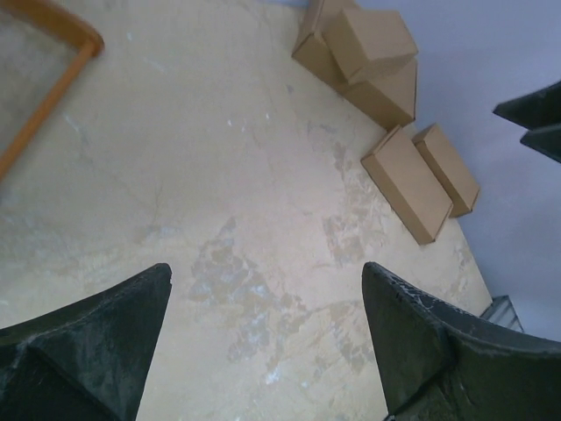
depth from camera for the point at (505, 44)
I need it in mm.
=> 660 millimeters.
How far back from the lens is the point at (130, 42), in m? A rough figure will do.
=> Close to 0.43 meters.
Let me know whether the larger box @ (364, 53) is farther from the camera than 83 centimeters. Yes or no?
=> no
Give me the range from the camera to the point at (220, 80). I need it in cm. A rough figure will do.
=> Roughly 50 centimeters.
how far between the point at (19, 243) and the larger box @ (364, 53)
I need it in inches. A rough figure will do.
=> My estimate is 20 inches.
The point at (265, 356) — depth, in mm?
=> Depth: 409 millimeters.
